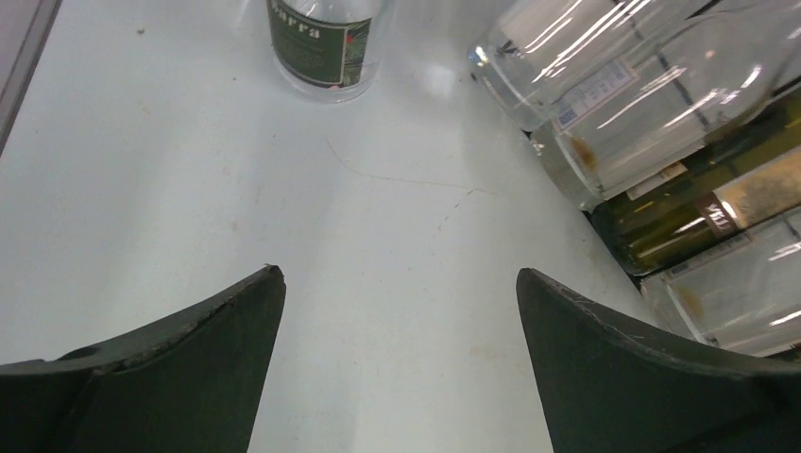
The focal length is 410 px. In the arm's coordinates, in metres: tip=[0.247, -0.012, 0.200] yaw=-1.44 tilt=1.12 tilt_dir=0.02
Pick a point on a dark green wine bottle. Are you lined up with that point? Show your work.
Dark green wine bottle: at (735, 186)
Where the gripper would land, going straight down: (351, 300)
Gap right in the picture ≈ 0.268 m
Gap up in the picture ≈ 0.077 m
Picture right, in the arm's axes = (cos(yaw), sin(yaw)) = (cos(-1.44), sin(-1.44)) = (0.130, -0.991)
Picture up, in the arm's axes = (-sin(yaw), cos(yaw)) = (0.991, 0.130)
Move = gap right * picture right + gap up * picture up = 0.268 * (0.130, -0.991) + 0.077 * (0.991, 0.130) = (0.111, -0.256) m
New position = tip + move = (0.247, -0.012) + (0.111, -0.256) = (0.358, -0.268) m
Distance to move = sqrt(0.111^2 + (-0.256)^2) = 0.279 m
Lined up (within 0.02 m)? 0.279 >= 0.02, so no
